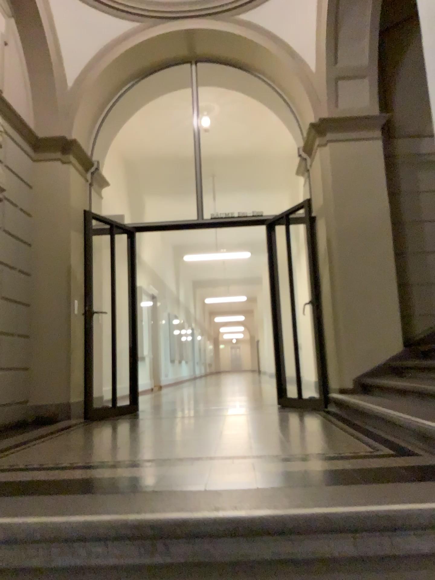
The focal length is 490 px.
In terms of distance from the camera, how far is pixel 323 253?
4992 mm

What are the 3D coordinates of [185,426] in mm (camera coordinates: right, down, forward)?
(-248, 1048, 3725)

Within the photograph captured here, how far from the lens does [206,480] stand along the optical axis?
6.53 feet

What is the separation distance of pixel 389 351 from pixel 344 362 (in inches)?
18.0

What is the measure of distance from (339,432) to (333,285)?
2163 mm

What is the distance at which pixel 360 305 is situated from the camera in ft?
16.2

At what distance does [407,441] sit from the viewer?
2.44 meters

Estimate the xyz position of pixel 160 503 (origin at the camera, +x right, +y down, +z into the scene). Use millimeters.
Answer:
(-199, 740, 1687)

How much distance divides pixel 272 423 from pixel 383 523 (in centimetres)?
219

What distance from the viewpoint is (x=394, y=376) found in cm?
433

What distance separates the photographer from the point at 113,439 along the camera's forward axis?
10.6ft

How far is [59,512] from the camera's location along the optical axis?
163cm

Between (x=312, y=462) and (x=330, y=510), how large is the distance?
77 cm

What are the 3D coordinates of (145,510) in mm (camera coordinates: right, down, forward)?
(-241, 726, 1603)

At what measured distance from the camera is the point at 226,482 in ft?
6.35

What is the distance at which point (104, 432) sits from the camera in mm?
3604

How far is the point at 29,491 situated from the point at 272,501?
1025 millimetres
